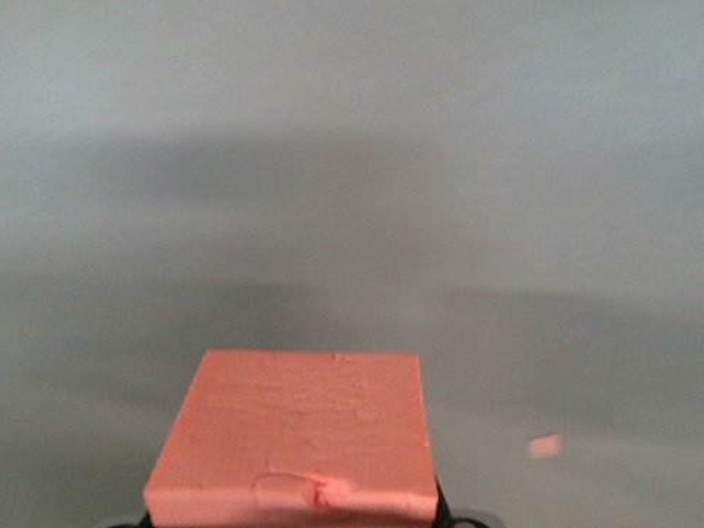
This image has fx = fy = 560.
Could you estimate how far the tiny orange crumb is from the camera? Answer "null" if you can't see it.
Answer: 11.3 inches
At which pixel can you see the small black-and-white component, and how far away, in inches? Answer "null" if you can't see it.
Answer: null
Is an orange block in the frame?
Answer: yes
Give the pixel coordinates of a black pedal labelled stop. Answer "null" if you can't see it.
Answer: null
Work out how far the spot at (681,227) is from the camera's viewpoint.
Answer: 9.9 inches
